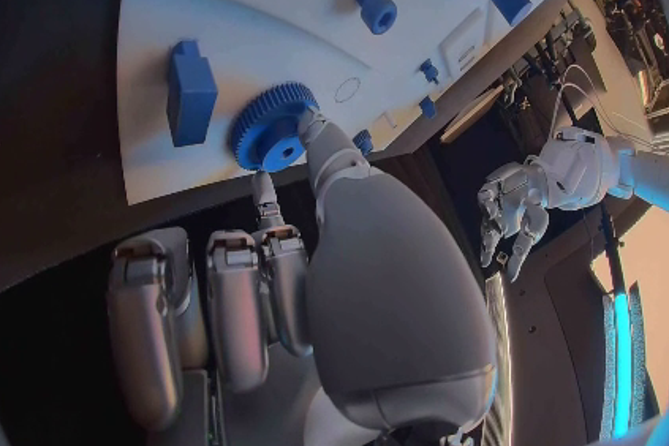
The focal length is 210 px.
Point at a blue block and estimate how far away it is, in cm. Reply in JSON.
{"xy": [192, 92], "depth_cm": 5.3}
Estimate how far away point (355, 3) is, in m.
0.08
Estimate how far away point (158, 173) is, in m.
0.10
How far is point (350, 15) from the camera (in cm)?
8.3
